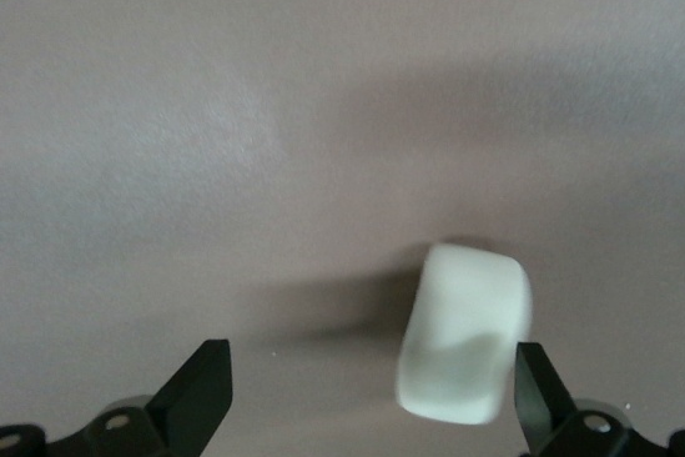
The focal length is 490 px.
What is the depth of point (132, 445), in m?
0.095
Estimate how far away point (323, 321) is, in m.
0.193
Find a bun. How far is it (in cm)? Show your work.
Location: (461, 334)
Endpoints: (442, 421), (488, 253)
Size in the image = sqrt((488 - 442)^2 + (421 - 253)^2) = 174 px
Actual size ≈ 6.2 cm
Distance from the camera = focal length * actual size / size in the image = 490 * 6.2 / 174 = 17.5 cm
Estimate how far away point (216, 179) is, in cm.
18.4
